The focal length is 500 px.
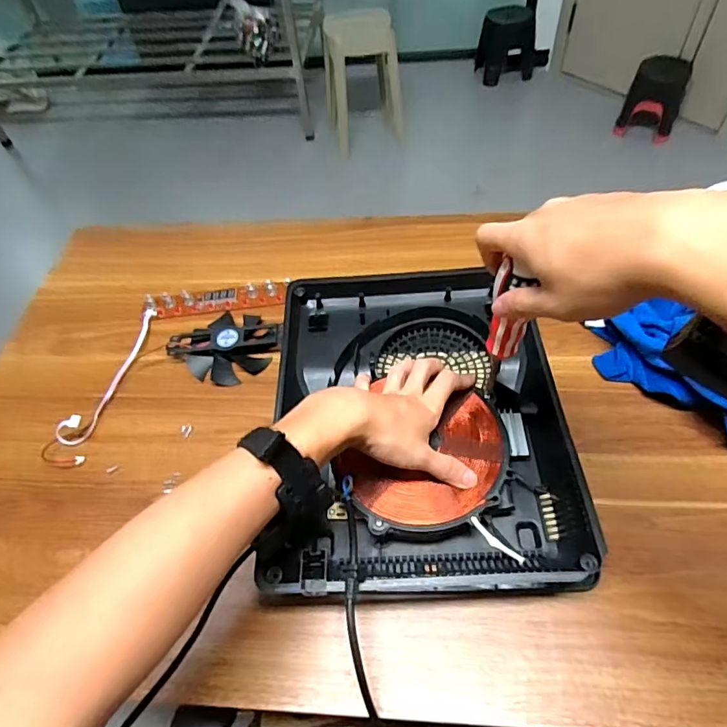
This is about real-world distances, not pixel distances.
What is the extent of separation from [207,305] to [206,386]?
0.419ft

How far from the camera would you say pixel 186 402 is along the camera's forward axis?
0.568 metres

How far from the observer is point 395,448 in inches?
15.41

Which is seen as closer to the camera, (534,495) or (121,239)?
(534,495)

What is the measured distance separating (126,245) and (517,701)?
0.714m

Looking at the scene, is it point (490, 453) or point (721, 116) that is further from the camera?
point (721, 116)

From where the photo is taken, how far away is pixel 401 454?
0.395 metres

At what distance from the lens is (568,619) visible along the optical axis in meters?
0.411

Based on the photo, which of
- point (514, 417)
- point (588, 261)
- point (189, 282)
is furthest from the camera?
point (189, 282)

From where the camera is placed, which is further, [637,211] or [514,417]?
[514,417]

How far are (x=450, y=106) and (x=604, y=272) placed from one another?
264.4 cm

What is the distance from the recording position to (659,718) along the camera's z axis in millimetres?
370

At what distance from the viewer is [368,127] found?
87.11 inches

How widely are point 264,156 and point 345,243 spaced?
2110 mm

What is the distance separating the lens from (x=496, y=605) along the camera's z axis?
0.421 meters

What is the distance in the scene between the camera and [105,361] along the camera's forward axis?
0.658 m

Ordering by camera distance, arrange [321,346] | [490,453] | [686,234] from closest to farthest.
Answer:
1. [686,234]
2. [490,453]
3. [321,346]

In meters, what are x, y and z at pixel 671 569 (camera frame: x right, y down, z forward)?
(0.264, 0.176, 0.429)

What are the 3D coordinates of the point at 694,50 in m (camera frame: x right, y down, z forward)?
(1.442, -1.365, 2.147)

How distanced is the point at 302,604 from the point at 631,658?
266 millimetres

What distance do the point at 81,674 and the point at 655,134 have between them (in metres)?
2.682

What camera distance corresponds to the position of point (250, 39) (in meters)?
2.144

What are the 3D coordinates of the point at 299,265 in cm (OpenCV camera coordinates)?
(-9.0, -13.8, 70.2)
